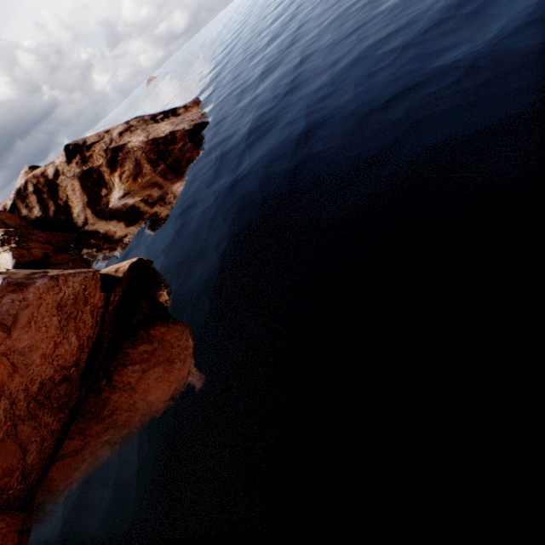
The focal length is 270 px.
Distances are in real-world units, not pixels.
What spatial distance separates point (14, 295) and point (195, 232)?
12236 mm

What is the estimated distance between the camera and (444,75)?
17.3m

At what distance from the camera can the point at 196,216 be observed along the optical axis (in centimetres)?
2497

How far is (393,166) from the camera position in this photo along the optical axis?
48.9 ft

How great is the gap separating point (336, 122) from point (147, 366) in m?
21.9

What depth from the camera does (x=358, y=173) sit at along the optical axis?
1623cm

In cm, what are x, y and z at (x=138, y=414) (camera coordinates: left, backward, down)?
(709, -1440, 749)

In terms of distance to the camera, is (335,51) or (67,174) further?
(67,174)

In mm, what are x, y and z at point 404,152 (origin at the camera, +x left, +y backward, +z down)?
(-7295, -15109, -6634)

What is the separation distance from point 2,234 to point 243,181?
36.1 meters

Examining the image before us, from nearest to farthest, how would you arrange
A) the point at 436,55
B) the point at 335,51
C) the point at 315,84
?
the point at 436,55 → the point at 315,84 → the point at 335,51

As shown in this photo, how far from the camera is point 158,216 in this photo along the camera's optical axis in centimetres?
3030

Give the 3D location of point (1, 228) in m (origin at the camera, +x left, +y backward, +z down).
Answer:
(41.06, -41.25, -6.64)

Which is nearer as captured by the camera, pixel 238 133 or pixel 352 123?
pixel 352 123

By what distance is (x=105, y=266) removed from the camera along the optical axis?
30172mm

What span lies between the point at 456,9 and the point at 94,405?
127 ft

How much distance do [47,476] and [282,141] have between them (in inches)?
1116

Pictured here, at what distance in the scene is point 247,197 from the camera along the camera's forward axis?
71.3ft

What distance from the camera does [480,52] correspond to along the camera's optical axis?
16625 millimetres

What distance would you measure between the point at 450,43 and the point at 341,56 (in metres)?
13.0

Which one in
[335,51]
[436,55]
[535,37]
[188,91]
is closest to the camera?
[535,37]

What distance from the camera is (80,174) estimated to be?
43.0 metres

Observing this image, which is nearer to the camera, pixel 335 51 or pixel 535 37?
pixel 535 37
